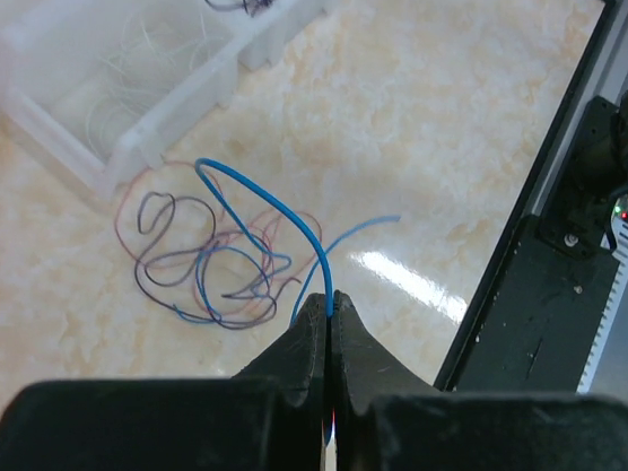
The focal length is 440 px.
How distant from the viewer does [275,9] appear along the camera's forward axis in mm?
387

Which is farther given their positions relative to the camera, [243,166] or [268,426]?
[243,166]

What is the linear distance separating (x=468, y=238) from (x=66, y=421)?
0.452 meters

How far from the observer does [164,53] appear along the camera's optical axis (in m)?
0.436

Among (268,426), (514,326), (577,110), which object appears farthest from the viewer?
(577,110)

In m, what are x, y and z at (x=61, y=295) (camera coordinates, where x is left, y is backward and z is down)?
(0.214, -0.377, 0.051)

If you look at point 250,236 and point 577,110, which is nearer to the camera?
point 250,236

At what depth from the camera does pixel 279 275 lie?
0.410 m

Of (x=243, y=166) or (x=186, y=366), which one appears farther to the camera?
(x=243, y=166)

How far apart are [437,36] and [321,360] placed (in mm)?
502

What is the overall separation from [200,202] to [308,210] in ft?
0.334

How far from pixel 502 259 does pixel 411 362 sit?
0.148 metres

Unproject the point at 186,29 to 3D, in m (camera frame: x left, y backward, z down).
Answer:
(0.118, -0.417, -0.191)

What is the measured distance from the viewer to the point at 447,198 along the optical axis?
1.495 feet

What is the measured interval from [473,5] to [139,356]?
0.525 meters

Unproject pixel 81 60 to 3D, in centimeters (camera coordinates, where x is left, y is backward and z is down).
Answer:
(20.5, -39.7, -15.5)

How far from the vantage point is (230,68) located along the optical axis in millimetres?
387

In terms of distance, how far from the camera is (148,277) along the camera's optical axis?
39.1cm

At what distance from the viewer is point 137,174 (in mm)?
405

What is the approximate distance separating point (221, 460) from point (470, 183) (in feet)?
1.548

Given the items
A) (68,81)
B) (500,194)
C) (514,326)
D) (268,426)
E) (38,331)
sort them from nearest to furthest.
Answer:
(268,426) < (38,331) < (68,81) < (514,326) < (500,194)

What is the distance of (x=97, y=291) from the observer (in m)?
0.382

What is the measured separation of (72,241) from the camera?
389mm
